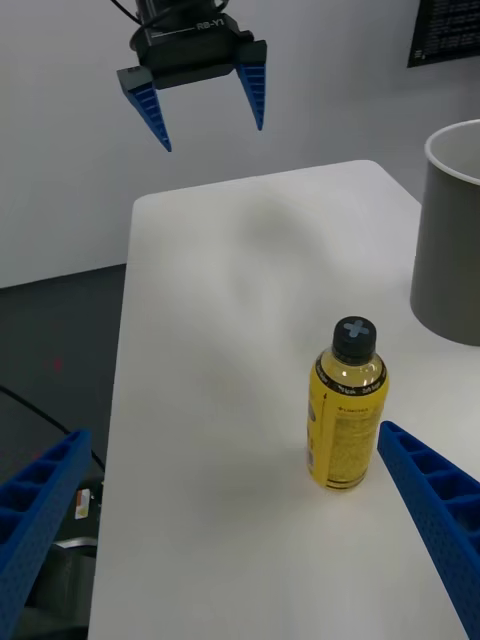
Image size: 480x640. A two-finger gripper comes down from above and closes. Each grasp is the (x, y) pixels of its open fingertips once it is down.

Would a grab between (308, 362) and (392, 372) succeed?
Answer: Yes

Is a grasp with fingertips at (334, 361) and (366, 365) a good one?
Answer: No

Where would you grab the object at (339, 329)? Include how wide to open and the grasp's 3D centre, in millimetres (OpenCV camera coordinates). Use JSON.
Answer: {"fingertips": [[298, 361], [404, 370]], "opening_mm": 77, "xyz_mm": [86, 32, 295]}

